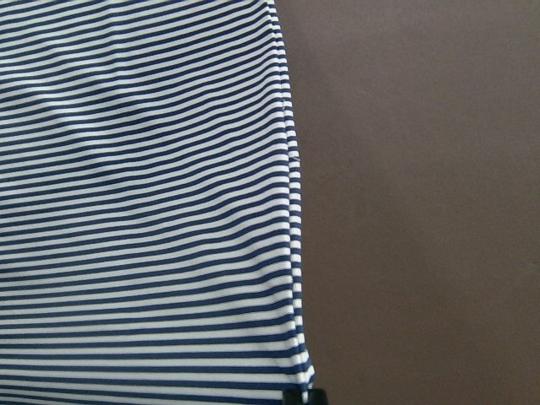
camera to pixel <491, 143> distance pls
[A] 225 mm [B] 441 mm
[A] 225 mm

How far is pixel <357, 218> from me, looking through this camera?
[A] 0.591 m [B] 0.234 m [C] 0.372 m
[B] 0.234 m

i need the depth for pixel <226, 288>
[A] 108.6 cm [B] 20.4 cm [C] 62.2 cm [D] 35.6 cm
[B] 20.4 cm

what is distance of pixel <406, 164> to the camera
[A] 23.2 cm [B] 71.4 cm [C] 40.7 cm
[A] 23.2 cm

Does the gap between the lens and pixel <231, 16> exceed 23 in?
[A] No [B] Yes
[A] No

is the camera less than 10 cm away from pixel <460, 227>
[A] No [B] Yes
[A] No

